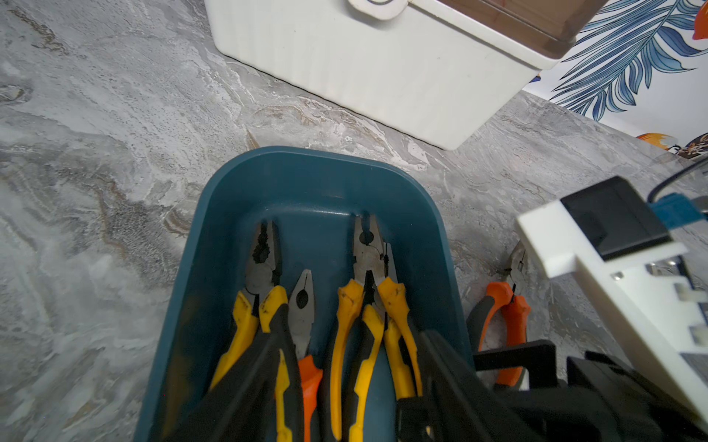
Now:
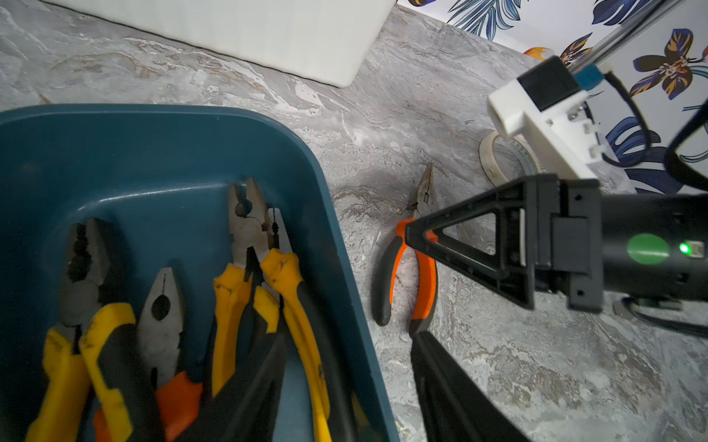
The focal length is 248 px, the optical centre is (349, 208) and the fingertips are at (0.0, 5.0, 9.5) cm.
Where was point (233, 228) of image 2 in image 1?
[357, 251]
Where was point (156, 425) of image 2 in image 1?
[299, 387]
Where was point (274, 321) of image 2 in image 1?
[379, 338]
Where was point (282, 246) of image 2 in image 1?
[391, 277]
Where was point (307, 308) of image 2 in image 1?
[414, 336]
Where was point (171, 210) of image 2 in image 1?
[313, 226]
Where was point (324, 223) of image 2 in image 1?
[439, 267]
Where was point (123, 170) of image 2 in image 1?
[289, 191]
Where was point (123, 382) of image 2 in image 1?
[284, 346]
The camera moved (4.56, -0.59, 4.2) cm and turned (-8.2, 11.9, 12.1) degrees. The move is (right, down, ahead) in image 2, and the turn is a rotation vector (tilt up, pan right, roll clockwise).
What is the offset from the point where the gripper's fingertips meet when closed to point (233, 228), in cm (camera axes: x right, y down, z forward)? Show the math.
Same point in image 1: (357, 251)
Lens distortion: small
Corrected for the turn = (357, 251) rotated by (8.2, -11.9, -12.1) degrees = (311, 218)
Parallax in x = 311 - 233 = 78 px
Pixels from centre = 311 - 349 = -38 px
Depth = (focal length × move right - pixels from centre × move ahead) / parallax = (248 × 4.56 - (-38) × 4.2) / 78 = (1130.88 - (-159.6)) / 78 = 1290.48 / 78 = 16.5 cm
Right of the camera = (x - centre x) × depth / focal length = (233 - 349) × 16.5 / 248 = -7.7 cm
Down from the camera = (y - centre y) × depth / focal length = (228 - 208) × 16.5 / 248 = 1.3 cm
Offset = (right, down, depth) - fingertips = (-7.7, 1.3, 16.5) - (0.0, 5.0, 9.5) = (-7.7, -3.7, 7.0) cm
Between the fingers? no
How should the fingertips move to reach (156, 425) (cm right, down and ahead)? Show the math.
Same point in image 1: (299, 387)
Lens distortion: small
Corrected for the turn = (299, 387) rotated by (8.2, -11.9, -12.1) degrees = (284, 356)
Parallax in x = 284 - 156 = 128 px
Pixels from centre = 284 - 349 = -65 px
Depth = (focal length × move right - pixels from centre × move ahead) / parallax = (248 × 4.56 - (-65) × 4.2) / 128 = (1130.88 - (-273)) / 128 = 1403.88 / 128 = 11.0 cm
Right of the camera ≈ -8.6 cm
Down from the camera ≈ 9.1 cm
Offset = (right, down, depth) - fingertips = (-8.6, 9.1, 11.0) - (0.0, 5.0, 9.5) = (-8.6, 4.1, 1.5) cm
Between the fingers? no
